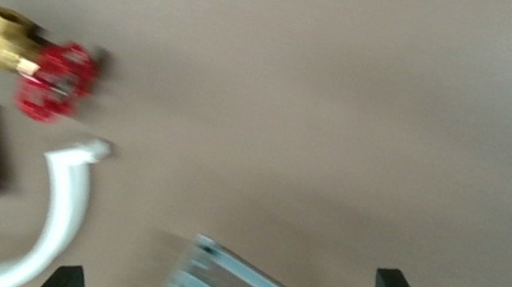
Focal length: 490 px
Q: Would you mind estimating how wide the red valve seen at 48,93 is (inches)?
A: about 1.9 inches
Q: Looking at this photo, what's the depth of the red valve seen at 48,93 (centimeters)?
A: about 27.9 centimeters
